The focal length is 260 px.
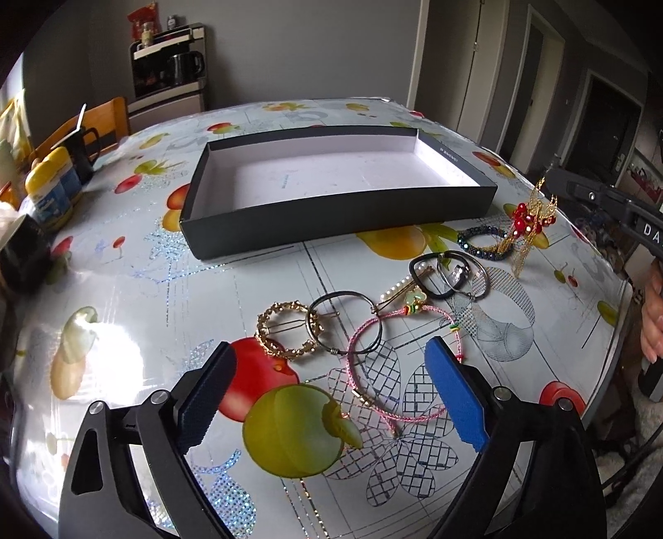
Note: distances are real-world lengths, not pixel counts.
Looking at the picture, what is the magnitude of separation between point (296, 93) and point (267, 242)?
1428 mm

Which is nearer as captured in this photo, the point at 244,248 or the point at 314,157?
the point at 244,248

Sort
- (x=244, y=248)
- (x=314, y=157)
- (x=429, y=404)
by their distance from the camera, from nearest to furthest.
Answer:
(x=429, y=404), (x=244, y=248), (x=314, y=157)

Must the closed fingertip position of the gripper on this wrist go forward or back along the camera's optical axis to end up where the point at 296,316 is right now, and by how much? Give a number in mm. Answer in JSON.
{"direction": "forward", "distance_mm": 28}

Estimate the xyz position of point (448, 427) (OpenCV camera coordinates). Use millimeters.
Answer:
(65, 85, 113)

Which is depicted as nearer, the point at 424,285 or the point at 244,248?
the point at 424,285

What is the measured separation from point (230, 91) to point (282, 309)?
4.718 feet

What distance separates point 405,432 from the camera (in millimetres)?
113

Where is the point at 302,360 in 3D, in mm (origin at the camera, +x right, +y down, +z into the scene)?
(-17, 49, 139)

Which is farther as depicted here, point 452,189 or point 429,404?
point 452,189

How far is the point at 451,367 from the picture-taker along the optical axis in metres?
0.084

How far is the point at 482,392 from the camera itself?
0.221ft

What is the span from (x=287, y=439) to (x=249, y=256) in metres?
0.134

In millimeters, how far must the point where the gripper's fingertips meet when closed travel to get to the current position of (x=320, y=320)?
28

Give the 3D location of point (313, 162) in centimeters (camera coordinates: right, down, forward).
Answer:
(-2.2, -13.7, 29.2)

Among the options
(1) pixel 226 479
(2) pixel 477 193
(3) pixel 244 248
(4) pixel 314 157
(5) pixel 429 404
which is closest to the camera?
(1) pixel 226 479

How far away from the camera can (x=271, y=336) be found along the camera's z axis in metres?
0.149

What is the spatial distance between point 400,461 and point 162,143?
590mm

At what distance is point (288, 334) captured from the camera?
15.0 centimetres

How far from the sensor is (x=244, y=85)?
1.048 meters

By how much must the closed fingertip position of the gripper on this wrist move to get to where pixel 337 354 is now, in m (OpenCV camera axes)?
(0.003, 0.008, 0.002)

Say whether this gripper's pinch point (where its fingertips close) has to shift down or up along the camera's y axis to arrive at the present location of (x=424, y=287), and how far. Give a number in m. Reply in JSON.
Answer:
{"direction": "up", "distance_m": 0.025}

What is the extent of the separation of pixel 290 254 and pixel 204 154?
0.168 m

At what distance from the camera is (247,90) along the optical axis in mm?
1072

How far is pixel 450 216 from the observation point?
0.229 meters

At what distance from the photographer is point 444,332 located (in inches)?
6.06

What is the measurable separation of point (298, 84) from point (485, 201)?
140.3cm
